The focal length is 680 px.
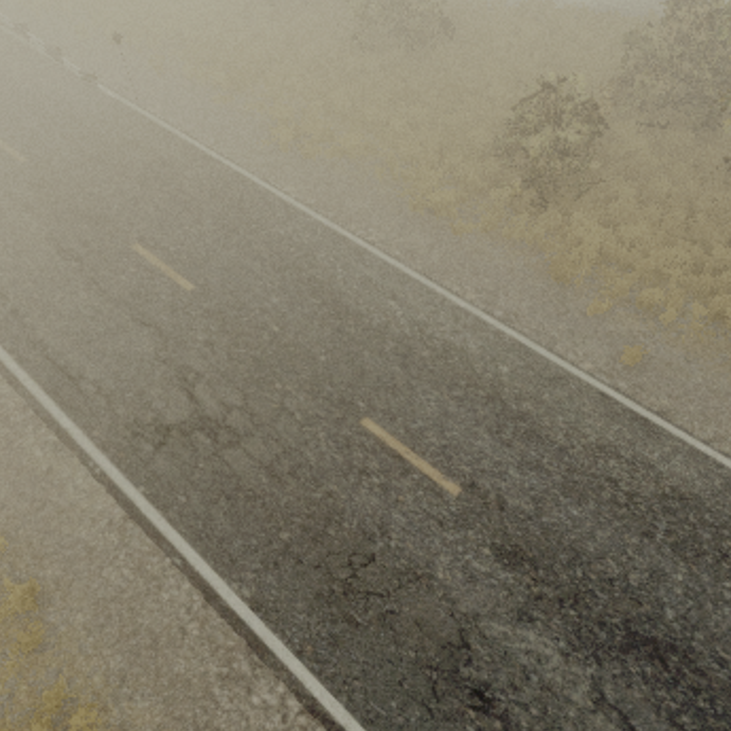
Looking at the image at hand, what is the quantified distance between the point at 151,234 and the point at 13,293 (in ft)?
10.4

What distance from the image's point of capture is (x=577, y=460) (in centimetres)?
1101

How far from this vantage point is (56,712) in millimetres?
8951

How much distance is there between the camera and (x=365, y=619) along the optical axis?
368 inches

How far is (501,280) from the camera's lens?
14780 mm

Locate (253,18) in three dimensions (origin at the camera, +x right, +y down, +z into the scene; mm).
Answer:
(-3808, -11852, 25442)

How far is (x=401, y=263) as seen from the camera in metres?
15.1

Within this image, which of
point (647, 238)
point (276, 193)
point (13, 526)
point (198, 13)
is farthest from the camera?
point (198, 13)

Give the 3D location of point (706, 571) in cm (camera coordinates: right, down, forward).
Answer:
(504, 305, 945)

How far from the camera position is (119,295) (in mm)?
14691

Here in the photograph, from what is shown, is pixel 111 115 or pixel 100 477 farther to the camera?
pixel 111 115

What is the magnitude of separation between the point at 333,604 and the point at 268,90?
16.7 m

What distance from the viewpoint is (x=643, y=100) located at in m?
19.4

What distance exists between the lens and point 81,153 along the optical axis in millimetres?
18838

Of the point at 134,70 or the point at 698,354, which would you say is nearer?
the point at 698,354

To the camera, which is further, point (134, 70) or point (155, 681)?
point (134, 70)

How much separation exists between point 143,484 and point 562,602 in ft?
22.9

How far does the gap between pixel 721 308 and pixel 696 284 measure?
1.01 metres

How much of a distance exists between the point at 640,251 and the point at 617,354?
344cm

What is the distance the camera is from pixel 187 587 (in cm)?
1009

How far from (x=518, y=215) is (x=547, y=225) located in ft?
3.02

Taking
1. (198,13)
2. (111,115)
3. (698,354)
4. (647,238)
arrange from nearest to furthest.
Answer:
(698,354)
(647,238)
(111,115)
(198,13)

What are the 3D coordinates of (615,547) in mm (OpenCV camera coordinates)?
(3793, 2780, 9811)
